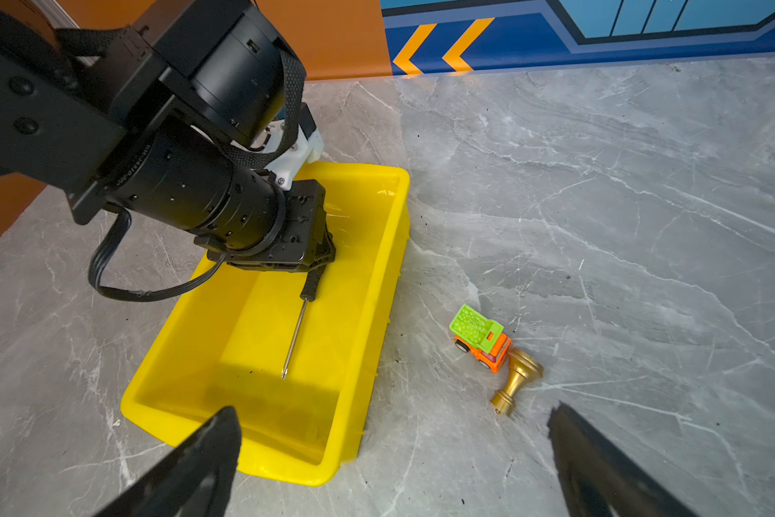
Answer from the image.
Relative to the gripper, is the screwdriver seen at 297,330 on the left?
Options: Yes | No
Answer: Yes
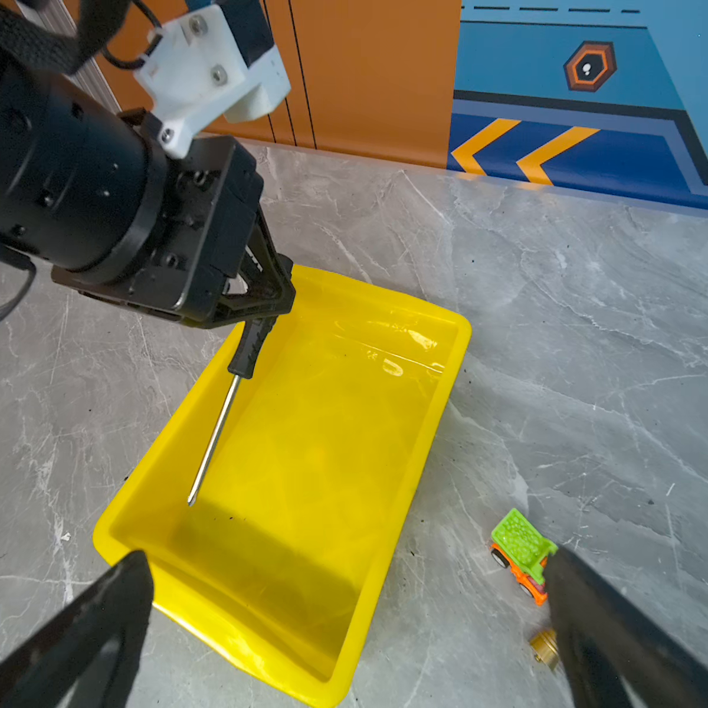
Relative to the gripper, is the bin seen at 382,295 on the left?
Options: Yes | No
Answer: No
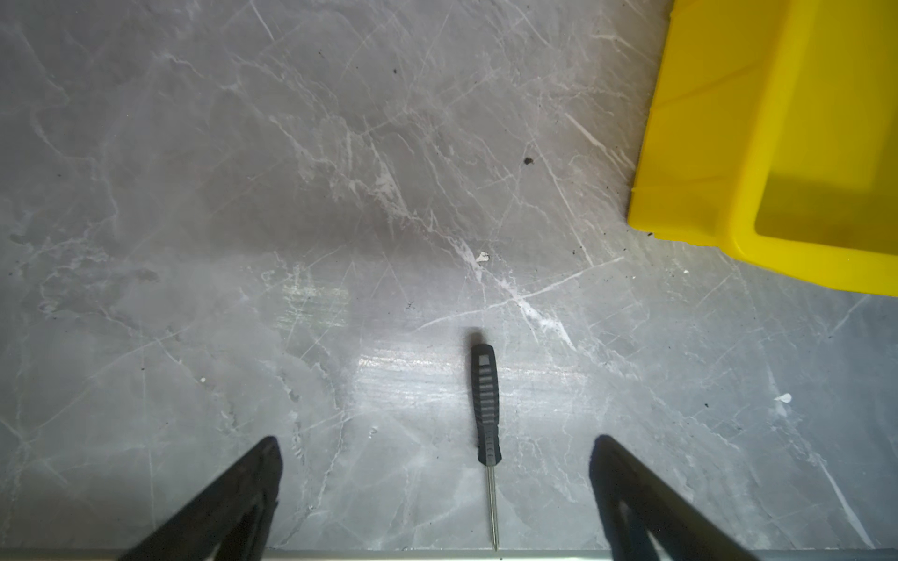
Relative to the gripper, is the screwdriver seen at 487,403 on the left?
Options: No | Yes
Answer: No
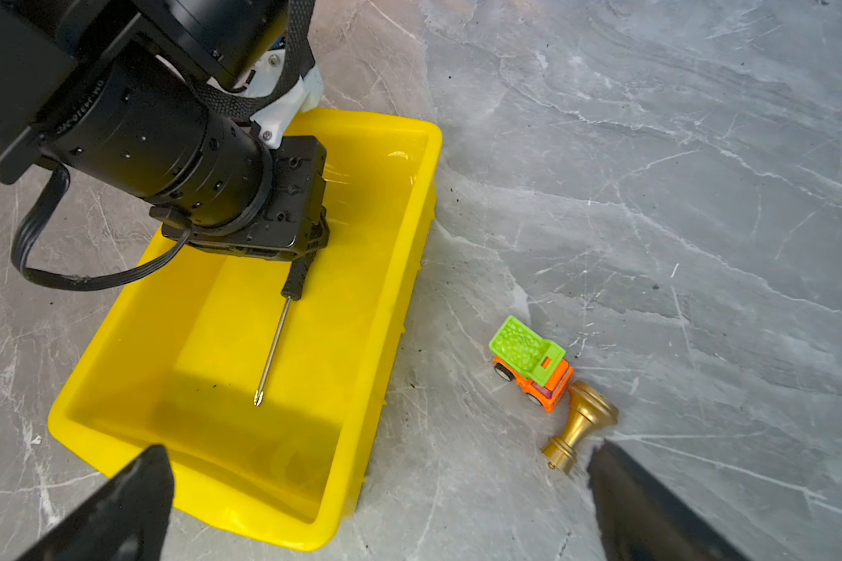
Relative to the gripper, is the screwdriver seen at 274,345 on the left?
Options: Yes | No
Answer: Yes
